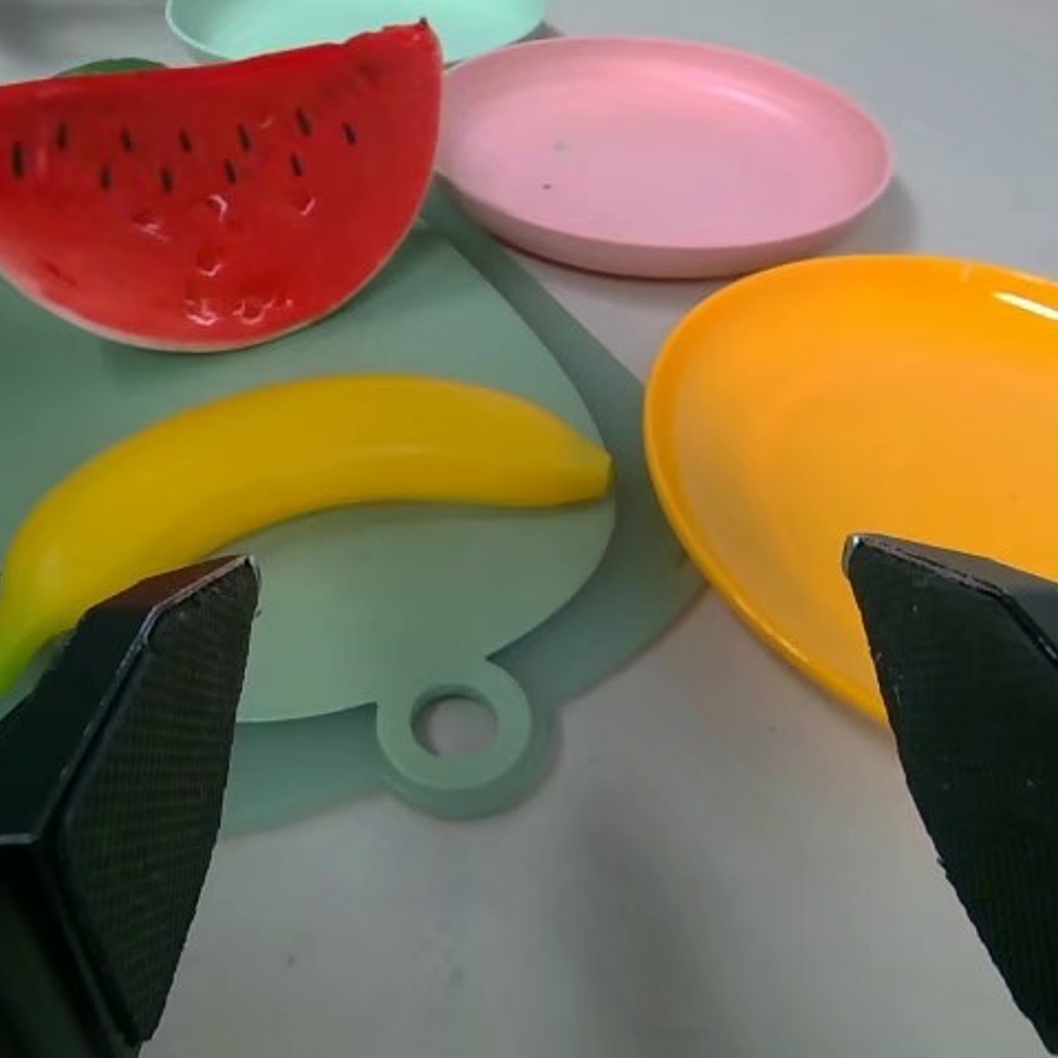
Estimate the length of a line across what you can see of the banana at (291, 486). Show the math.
Actual size ≈ 13.2 cm
Endpoints: (0, 582), (536, 406)
Apparent size = √((536 − 0)² + (582 − 406)²) = 564 px
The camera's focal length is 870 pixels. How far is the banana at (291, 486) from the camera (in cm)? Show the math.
Depth = focal length × actual size / apparent size = 870 × 13.2 / 564 = 20.4 cm
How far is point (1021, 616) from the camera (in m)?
0.072
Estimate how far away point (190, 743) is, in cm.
7.8
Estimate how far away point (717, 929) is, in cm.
16.4
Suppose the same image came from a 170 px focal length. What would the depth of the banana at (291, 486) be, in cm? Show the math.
Depth = focal length × actual size / apparent size = 170 × 13.2 / 564 = 4.0 cm
